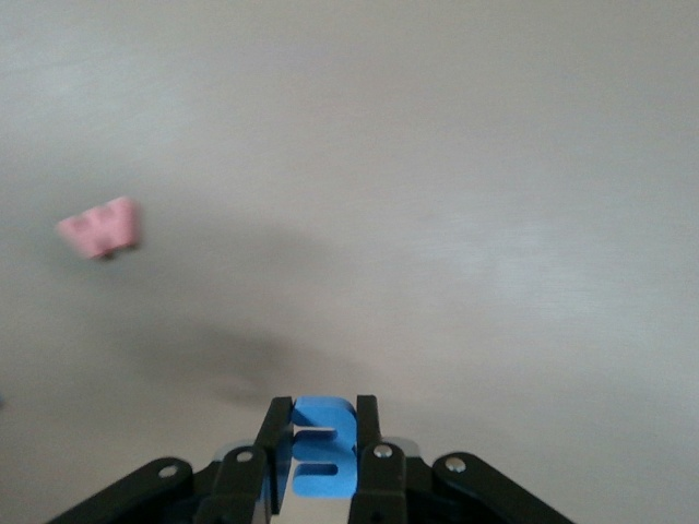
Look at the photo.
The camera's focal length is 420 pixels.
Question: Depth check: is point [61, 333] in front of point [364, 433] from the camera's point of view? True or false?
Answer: false

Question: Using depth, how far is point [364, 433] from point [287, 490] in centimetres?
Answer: 13.1

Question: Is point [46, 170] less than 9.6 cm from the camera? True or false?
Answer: false

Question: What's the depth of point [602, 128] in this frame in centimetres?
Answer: 22.8

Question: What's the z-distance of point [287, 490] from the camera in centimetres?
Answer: 23.1

